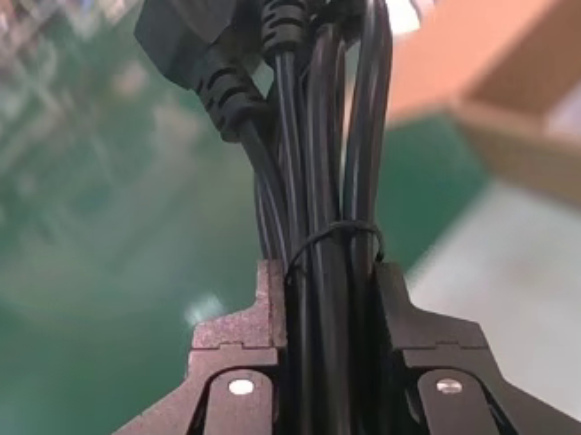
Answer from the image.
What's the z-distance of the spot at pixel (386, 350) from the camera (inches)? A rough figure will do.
It's roughly 5 in from the lens.
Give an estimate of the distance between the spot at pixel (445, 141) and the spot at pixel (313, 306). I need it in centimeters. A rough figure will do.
About 33 cm apart.
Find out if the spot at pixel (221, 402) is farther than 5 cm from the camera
Yep.
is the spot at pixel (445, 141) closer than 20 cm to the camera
Nope.
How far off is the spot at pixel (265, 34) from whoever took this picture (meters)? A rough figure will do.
0.18 m.
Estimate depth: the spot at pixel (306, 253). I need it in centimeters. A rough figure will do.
Roughly 16 cm from the viewpoint.
